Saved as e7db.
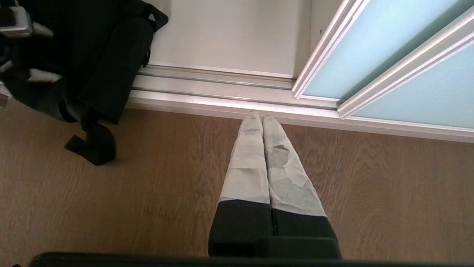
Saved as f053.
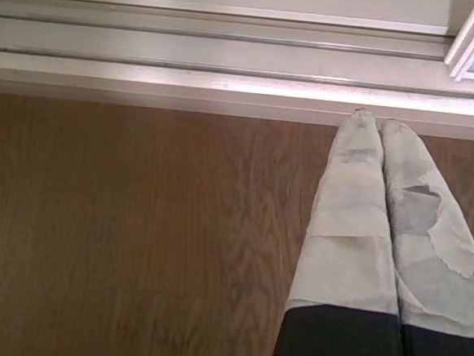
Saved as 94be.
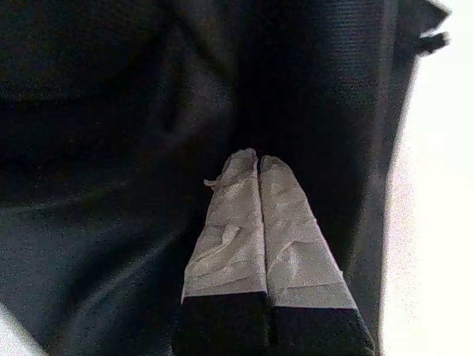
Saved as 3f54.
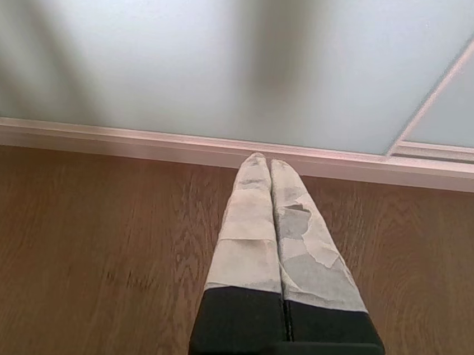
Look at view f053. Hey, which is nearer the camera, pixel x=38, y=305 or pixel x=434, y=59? pixel x=434, y=59
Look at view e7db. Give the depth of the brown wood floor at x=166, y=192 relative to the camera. approximately 0.60 m
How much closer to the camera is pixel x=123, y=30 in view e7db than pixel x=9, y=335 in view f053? 0.11 m
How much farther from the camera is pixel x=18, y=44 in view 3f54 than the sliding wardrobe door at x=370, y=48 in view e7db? 0.19 m
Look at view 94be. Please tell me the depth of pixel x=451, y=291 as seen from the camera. approximately 0.28 m
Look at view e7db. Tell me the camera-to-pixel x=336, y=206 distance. approximately 0.60 m
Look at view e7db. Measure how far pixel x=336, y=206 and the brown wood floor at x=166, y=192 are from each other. approximately 0.44 m
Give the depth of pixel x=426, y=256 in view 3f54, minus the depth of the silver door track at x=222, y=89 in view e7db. 0.14 m
